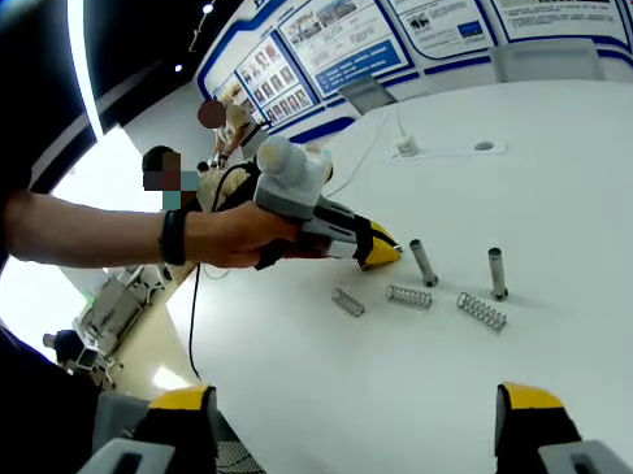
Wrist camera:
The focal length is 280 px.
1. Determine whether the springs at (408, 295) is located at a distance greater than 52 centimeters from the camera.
nope
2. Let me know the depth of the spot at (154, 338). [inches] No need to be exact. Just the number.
102
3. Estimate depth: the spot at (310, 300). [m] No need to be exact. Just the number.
0.36
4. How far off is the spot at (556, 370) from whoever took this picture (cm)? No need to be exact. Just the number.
12
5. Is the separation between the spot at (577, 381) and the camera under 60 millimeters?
nope
